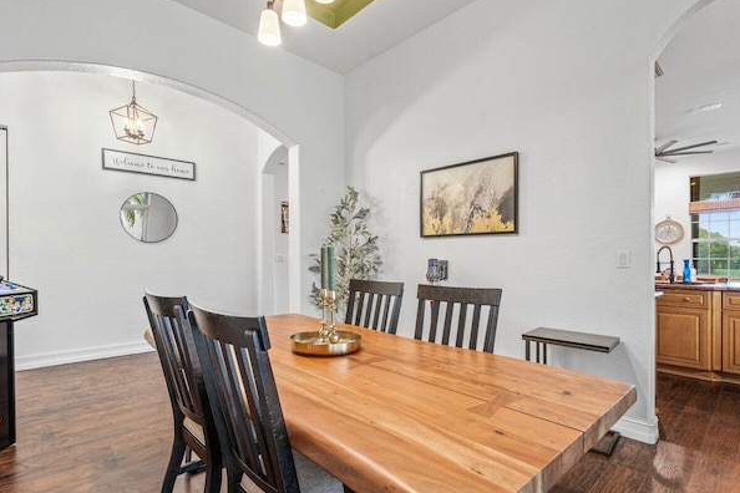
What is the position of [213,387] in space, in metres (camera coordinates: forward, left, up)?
(1.20, 0.48, -0.43)

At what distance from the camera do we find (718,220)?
22.1 feet

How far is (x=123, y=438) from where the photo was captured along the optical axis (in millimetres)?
2484

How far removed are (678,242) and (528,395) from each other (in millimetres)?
7874

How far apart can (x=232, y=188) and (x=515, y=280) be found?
3.90 metres

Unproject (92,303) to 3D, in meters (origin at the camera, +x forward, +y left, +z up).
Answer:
(4.23, 2.97, -0.61)

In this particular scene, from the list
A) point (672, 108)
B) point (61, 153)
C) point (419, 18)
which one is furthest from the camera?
point (672, 108)

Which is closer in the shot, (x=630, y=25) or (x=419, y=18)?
(x=630, y=25)

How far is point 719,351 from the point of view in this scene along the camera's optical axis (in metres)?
3.39

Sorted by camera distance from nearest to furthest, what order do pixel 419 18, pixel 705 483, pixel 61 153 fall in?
pixel 705 483
pixel 419 18
pixel 61 153

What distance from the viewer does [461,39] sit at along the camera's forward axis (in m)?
3.30

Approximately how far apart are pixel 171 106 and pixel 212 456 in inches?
181

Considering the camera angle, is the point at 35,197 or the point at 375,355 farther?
the point at 35,197

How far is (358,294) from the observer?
263 centimetres

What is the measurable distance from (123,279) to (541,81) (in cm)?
461

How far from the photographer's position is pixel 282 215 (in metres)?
5.75

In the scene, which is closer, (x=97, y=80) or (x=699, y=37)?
(x=699, y=37)

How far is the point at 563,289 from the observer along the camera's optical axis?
267cm

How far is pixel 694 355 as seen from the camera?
3491mm

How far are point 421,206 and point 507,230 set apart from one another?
90 cm

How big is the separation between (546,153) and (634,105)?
1.91 feet

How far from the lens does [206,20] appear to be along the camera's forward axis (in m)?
3.36

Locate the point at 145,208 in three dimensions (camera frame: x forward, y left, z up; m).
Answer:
(4.57, 2.61, 0.44)
